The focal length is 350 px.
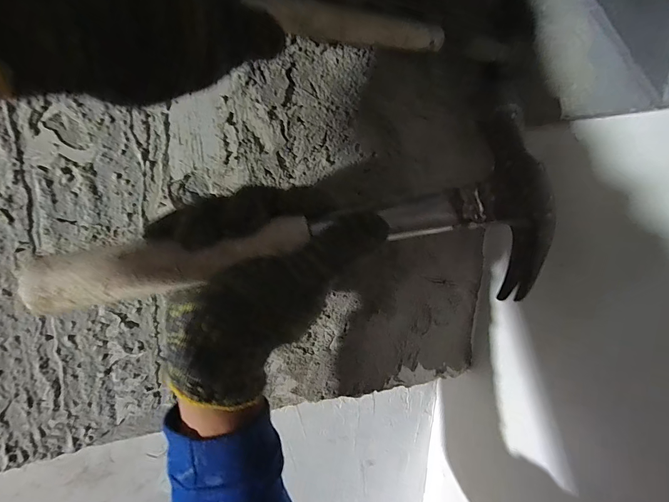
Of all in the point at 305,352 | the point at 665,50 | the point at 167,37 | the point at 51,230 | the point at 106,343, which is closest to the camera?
the point at 167,37

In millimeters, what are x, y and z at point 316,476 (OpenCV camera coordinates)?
(-22, 289, 446)

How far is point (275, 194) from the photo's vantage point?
20.9cm

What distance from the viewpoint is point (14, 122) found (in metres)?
0.227

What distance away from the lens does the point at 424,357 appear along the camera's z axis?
38.8cm

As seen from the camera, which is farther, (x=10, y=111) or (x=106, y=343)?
(x=106, y=343)

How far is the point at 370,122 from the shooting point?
0.305 metres

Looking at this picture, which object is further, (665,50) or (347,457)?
(347,457)

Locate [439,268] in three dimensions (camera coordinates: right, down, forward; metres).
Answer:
(0.111, 0.019, 0.367)

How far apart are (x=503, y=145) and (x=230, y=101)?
20.3cm

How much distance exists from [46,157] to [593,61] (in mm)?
392

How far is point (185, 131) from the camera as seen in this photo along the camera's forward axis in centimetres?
26.3

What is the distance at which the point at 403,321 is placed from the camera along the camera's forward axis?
0.365 m

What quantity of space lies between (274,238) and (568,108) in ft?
0.825

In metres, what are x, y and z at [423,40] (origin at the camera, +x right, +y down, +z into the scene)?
(0.071, -0.167, 0.276)

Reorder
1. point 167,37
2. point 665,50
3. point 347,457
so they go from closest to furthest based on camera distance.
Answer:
1. point 167,37
2. point 665,50
3. point 347,457

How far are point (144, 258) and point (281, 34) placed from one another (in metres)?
0.153

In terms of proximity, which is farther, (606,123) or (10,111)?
(606,123)

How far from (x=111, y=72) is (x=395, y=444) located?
1.685ft

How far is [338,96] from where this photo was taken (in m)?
0.290

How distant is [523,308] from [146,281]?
0.331m

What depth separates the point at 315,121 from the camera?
29.0 centimetres

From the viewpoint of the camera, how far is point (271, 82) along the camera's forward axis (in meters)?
0.273
